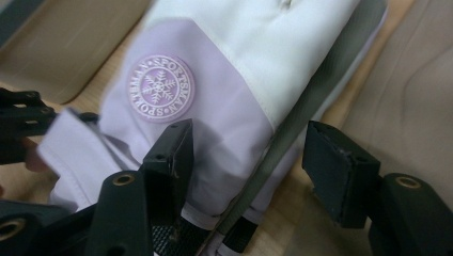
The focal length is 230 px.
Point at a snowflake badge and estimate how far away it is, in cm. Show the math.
Position in the image: (160, 86)
Edges: (161, 56), (161, 122)
Size in the image = 122 - 56 = 66 px
True size ~ 3.2 cm
Depth = focal length * true size / size in the image = 230 * 3.2 / 66 = 11.2 cm
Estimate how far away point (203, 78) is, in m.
0.11
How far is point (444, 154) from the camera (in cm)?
10.5
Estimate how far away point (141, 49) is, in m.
0.12
